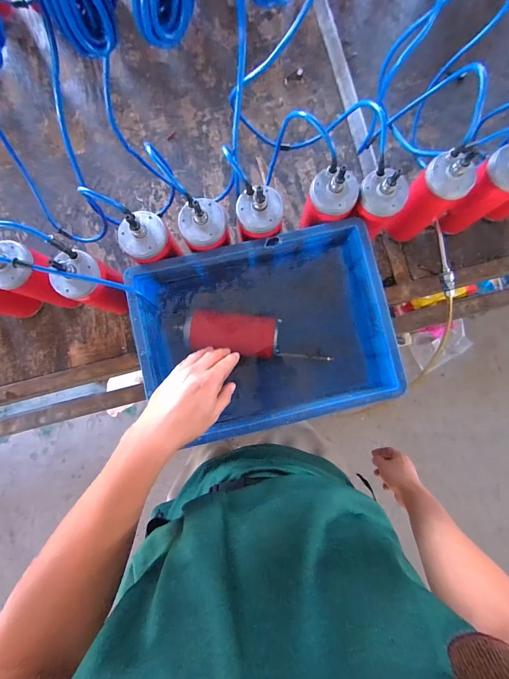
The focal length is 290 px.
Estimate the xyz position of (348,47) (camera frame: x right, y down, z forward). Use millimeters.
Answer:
(204, -631, 641)

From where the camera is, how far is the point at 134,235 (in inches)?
17.48

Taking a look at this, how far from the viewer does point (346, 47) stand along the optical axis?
64.2cm

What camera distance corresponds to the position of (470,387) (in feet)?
4.353

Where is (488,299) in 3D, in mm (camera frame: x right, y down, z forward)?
(479, -82, 601)

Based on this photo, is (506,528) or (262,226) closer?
(262,226)

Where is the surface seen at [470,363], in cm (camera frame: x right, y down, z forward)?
(97.6, 10.8, 132.7)

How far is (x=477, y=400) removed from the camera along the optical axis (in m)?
1.323

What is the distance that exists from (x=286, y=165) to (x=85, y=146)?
426 mm

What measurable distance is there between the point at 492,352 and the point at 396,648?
149.9 cm

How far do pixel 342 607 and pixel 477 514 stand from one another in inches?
58.87

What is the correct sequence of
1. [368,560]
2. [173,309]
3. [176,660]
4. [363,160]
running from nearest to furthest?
[176,660] → [368,560] → [173,309] → [363,160]

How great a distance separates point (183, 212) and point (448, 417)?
1410 millimetres

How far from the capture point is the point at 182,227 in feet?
1.482

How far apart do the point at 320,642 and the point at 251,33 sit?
980mm

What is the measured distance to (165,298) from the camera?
0.533 m

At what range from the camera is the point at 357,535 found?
0.297m

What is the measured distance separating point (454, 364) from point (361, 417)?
1.601 ft

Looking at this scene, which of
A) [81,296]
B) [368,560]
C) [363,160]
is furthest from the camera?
[363,160]

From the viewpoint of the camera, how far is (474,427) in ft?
4.303

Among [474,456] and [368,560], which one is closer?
[368,560]

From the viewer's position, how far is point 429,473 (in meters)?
1.302

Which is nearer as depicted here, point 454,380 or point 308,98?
point 308,98
